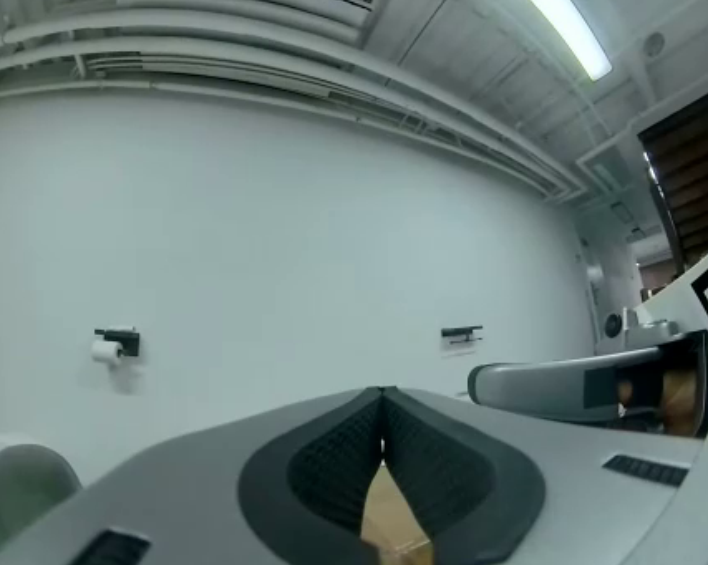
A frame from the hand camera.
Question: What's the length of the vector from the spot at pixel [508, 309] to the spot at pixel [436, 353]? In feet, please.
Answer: About 2.7 ft

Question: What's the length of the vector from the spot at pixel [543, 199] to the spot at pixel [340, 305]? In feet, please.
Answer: About 9.8 ft

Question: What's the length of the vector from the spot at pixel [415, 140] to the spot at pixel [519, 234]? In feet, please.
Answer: About 4.4 ft

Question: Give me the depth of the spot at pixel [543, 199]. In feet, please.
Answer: About 8.4 ft

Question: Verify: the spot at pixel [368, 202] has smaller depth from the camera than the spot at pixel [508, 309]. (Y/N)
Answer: Y

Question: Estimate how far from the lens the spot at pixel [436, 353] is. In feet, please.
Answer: About 4.7 ft

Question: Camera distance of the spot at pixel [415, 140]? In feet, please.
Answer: About 6.0 ft

